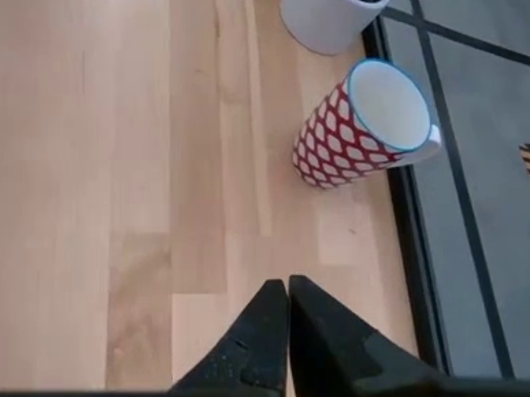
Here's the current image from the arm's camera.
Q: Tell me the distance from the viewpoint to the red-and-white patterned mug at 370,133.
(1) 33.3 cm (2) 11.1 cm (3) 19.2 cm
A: 1
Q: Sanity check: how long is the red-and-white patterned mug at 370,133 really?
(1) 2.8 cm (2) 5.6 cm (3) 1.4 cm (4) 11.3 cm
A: 4
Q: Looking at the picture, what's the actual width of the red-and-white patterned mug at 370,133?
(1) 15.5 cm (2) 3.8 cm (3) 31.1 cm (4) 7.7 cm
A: 4
